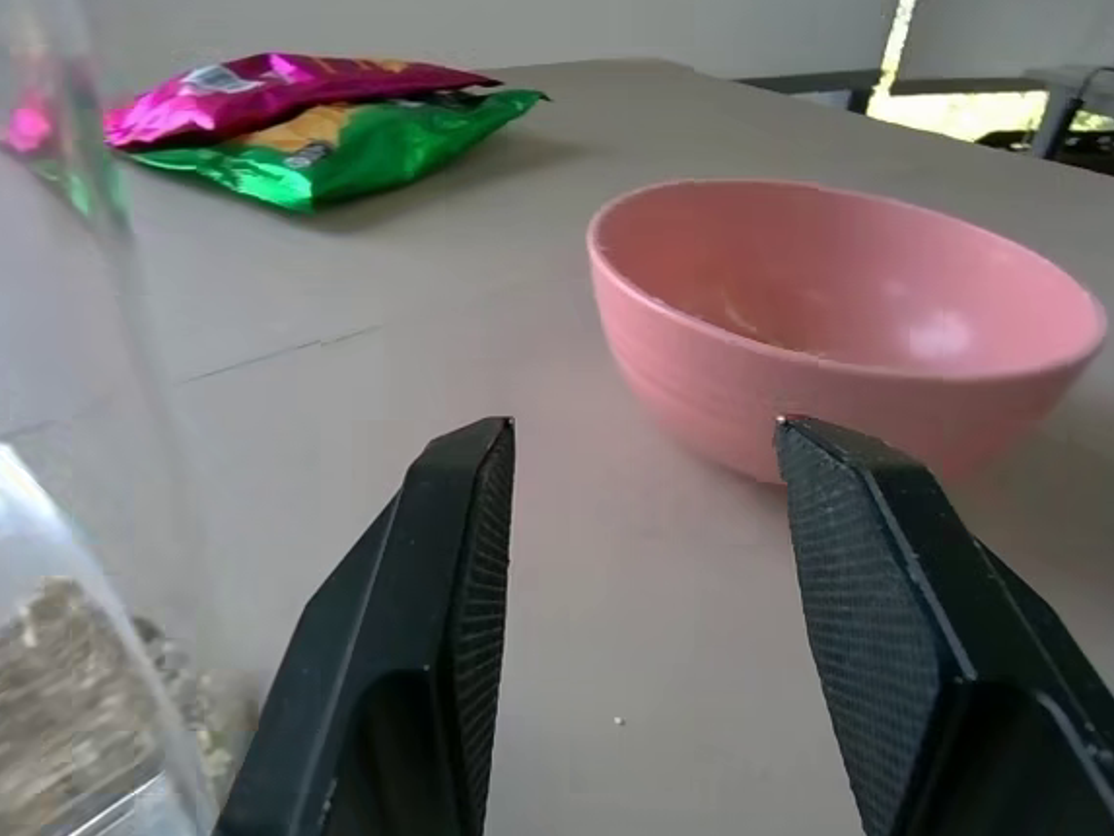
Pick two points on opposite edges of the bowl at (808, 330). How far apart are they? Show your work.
Actual size: about 12.6 cm
Edge pixels: (604, 333), (1106, 327)
Size in the image = sqrt((1106 - 604)^2 + (333 - 327)^2) = 502 px
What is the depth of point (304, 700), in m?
0.058
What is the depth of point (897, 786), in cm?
6.5
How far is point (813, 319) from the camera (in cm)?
25.2
